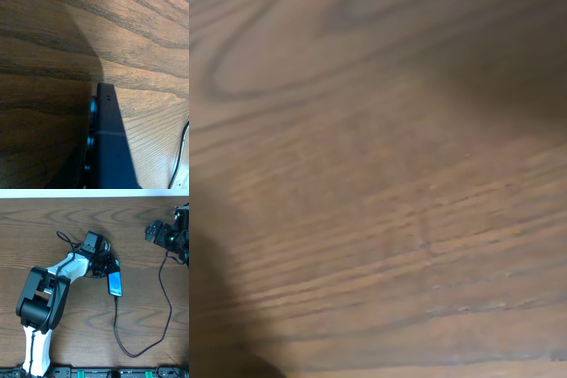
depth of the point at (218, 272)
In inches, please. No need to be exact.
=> 13
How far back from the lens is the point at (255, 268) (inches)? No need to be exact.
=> 12
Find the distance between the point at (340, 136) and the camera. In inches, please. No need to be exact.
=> 12
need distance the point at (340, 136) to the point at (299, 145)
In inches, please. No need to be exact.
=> 1
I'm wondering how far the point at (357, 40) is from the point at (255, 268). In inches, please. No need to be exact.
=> 6
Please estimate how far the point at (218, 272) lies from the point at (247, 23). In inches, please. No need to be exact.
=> 7
